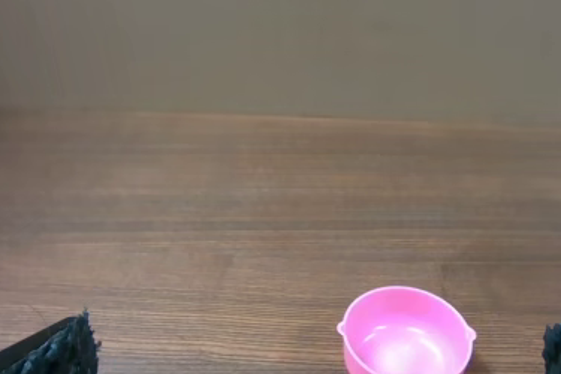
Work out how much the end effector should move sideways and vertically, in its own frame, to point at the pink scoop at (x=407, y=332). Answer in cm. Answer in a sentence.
The alignment correction needed for the pink scoop at (x=407, y=332) in the tool frame is 4.8 centimeters right and 15.4 centimeters down.
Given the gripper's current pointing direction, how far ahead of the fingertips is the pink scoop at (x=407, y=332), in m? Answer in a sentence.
The approach depth from the fingertips to the pink scoop at (x=407, y=332) is about 0.163 meters.
